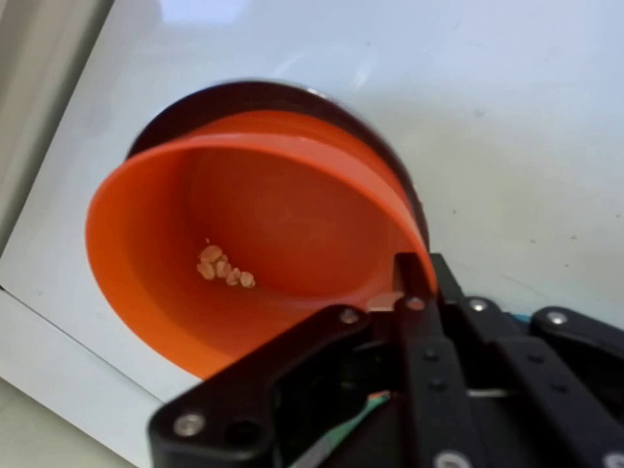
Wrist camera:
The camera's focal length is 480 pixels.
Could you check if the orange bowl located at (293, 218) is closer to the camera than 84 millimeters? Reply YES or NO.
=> NO
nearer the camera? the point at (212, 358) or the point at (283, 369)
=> point at (283, 369)
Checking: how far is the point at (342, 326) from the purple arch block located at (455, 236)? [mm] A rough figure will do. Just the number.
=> no purple arch block in view
